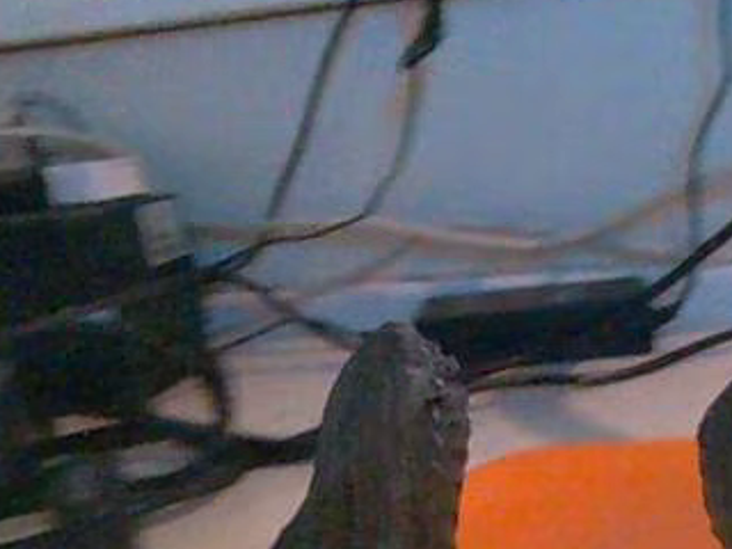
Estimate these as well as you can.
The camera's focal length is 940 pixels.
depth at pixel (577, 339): 49cm.
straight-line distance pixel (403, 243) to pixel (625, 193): 13cm.
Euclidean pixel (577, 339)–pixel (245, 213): 22cm.
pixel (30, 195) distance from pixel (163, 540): 24cm.
